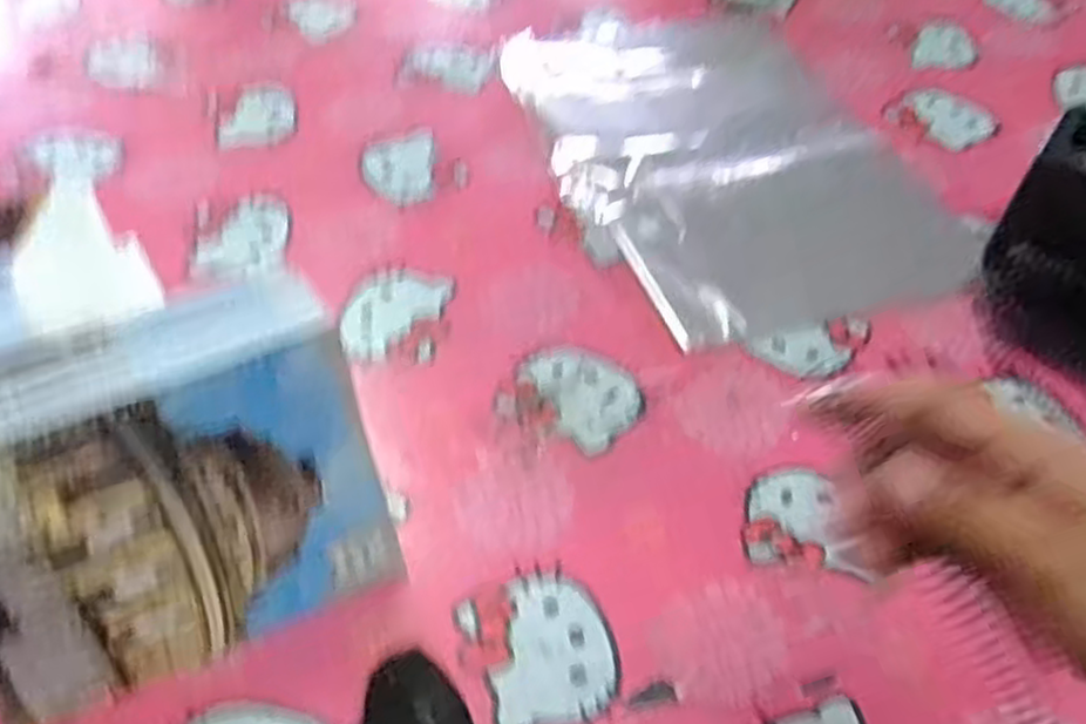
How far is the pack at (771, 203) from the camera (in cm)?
70.4
